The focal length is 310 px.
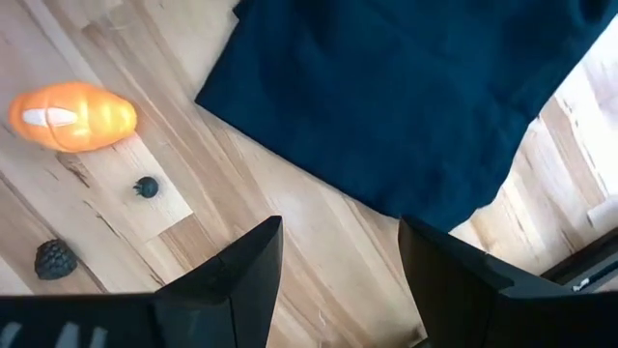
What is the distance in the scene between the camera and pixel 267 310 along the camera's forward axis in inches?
3.34

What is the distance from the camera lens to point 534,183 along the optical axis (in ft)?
0.825

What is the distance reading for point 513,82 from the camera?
0.759ft

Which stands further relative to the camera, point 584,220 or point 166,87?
point 584,220

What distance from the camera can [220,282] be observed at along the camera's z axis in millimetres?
62

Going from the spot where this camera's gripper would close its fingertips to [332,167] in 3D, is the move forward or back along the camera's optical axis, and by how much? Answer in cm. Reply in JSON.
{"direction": "forward", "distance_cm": 12.4}

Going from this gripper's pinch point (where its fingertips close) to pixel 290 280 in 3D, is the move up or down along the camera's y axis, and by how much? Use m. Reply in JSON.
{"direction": "down", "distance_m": 0.065}

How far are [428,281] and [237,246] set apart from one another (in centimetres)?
5.1

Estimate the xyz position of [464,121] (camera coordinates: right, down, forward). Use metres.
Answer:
(0.112, -0.040, 0.235)

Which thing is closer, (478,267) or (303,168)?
(478,267)

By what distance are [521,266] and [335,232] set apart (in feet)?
0.533

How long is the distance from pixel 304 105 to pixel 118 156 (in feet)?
0.452

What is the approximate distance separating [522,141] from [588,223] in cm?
9.6

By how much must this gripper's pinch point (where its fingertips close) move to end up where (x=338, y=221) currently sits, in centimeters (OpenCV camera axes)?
(0.7, 1.8, 13.5)

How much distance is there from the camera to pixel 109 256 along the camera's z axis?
232 mm

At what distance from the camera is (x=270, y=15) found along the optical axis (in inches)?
8.27

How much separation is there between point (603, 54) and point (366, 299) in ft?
0.871

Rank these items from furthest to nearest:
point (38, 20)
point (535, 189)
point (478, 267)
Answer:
1. point (535, 189)
2. point (38, 20)
3. point (478, 267)

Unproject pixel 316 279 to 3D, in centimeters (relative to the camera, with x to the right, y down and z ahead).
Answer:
(0.1, 8.3, 24.9)

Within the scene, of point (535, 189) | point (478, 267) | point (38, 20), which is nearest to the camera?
point (478, 267)

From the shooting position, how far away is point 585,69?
9.47 inches

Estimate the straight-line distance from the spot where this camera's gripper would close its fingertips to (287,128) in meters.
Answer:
0.132

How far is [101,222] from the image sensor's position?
228 mm

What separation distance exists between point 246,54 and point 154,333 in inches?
8.15

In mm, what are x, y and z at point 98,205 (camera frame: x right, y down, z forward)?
(-157, 22, 226)

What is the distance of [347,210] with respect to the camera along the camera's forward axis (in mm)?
243
